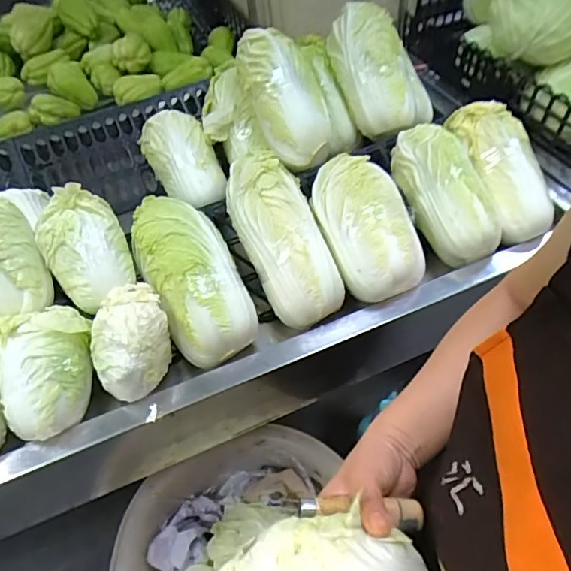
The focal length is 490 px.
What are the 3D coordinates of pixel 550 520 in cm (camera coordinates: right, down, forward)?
(12.4, 11.0, 23.1)

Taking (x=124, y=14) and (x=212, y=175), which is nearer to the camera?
(x=212, y=175)

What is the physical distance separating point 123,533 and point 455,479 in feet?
2.43

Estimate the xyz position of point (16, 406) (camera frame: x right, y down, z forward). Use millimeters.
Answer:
(-304, 137, 553)

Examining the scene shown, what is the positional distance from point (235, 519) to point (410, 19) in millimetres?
1063

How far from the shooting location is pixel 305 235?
645 mm

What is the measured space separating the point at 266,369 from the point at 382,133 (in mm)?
425

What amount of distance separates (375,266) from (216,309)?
8.24 inches

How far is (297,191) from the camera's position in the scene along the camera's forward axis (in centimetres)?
66.2

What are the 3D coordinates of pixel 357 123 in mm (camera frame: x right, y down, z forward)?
(114, -259, 794)

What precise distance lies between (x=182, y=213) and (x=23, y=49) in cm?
65.9

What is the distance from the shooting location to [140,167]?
35.14 inches

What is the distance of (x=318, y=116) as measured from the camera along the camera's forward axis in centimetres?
76.0

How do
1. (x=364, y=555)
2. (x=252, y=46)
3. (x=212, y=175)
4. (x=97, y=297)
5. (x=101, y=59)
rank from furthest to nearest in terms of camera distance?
(x=101, y=59)
(x=212, y=175)
(x=252, y=46)
(x=97, y=297)
(x=364, y=555)

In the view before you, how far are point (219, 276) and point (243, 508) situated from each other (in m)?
0.55

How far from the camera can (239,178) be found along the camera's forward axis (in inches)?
25.77

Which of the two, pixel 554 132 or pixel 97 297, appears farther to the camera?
pixel 554 132

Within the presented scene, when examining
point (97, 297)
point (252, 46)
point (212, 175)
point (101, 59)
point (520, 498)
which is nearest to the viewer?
point (520, 498)

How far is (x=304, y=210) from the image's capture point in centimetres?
65.1

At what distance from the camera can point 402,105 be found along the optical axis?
77.2cm

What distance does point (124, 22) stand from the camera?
1044 millimetres

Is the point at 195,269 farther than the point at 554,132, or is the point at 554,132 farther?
the point at 554,132

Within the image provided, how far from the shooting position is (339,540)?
31.8cm
